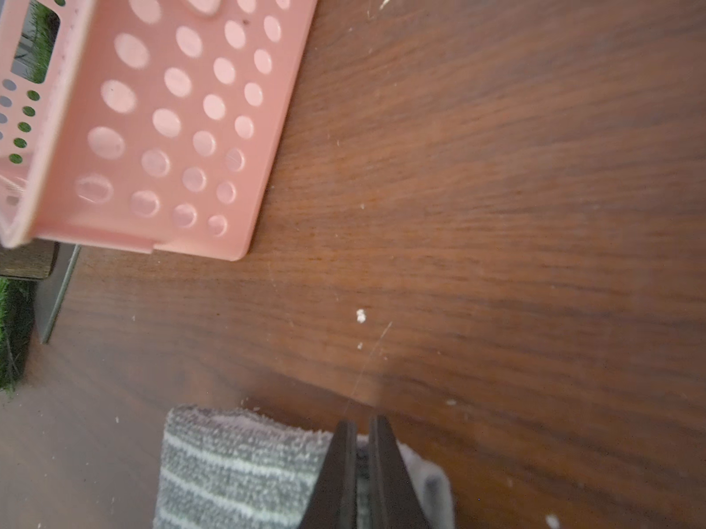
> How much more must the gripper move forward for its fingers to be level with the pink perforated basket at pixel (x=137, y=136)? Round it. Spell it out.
five centimetres
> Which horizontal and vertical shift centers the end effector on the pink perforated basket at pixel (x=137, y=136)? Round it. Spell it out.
left by eight centimetres; up by eight centimetres
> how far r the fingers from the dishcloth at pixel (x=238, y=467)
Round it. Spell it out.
five centimetres
